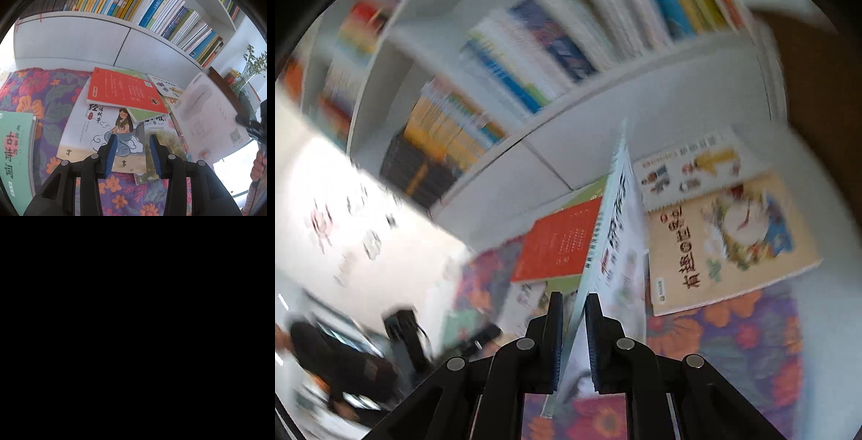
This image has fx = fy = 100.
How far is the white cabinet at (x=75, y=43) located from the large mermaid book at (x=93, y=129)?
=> My estimate is 309 millimetres.
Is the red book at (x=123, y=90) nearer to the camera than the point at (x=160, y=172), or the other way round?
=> The point at (x=160, y=172).
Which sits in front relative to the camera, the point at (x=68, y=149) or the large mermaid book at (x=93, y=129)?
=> Going with the point at (x=68, y=149).
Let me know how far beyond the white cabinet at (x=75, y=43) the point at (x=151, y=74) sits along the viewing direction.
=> The gap is 202 millimetres.
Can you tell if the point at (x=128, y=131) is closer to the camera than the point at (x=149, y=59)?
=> Yes
